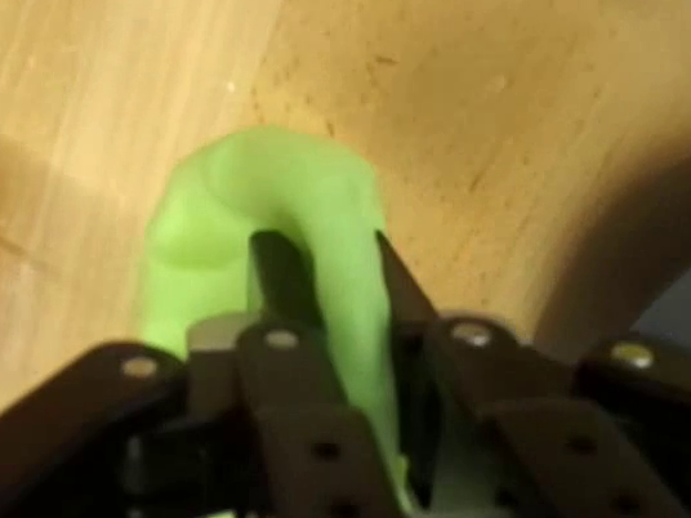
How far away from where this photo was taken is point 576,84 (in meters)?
0.252

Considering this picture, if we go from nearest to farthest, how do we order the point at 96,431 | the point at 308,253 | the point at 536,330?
the point at 96,431 < the point at 308,253 < the point at 536,330

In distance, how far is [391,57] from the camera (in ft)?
0.783

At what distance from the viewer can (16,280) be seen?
0.804 feet

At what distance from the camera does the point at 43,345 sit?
0.839ft

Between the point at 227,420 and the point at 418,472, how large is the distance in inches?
1.48

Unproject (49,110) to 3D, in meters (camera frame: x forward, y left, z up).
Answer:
(0.226, 0.073, 0.037)

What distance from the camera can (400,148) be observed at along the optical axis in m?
0.251

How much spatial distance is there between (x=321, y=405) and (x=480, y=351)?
1.25 inches

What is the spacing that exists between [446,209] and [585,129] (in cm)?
4.0

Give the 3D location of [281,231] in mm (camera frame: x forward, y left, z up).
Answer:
(173, 12, 5)

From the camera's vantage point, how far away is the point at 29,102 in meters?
0.224

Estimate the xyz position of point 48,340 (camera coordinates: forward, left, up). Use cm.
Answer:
(25.5, 8.3, -2.3)

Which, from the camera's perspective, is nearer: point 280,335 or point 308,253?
point 280,335

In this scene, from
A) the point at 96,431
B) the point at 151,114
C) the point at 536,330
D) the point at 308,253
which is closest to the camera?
the point at 96,431

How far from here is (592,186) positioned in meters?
0.267

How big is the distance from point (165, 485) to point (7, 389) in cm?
16.0

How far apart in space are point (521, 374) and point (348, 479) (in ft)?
0.131

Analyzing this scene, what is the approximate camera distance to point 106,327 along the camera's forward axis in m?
0.257

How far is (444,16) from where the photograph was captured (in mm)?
237

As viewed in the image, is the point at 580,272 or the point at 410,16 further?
the point at 580,272
